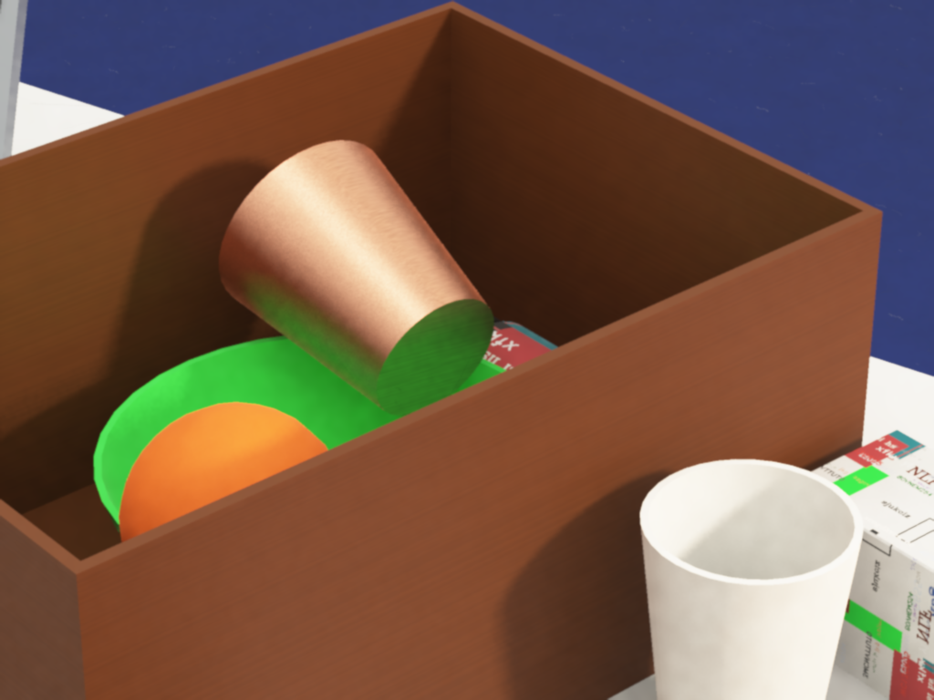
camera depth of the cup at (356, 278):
1.2m
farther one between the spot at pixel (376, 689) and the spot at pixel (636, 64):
The spot at pixel (636, 64)
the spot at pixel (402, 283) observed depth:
1.2m
